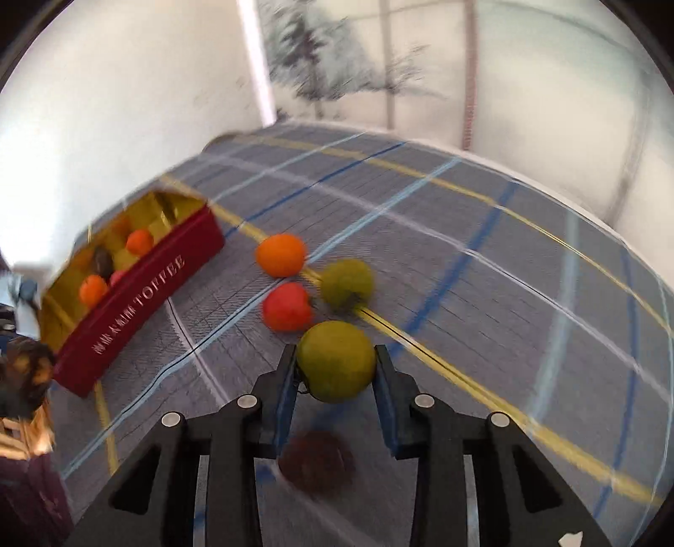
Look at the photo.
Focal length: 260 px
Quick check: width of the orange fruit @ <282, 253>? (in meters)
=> Around 0.041 m
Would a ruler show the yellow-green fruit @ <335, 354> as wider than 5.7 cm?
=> No
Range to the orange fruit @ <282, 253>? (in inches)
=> Around 7.5 in
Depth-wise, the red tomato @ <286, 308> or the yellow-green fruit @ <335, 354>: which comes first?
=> The yellow-green fruit
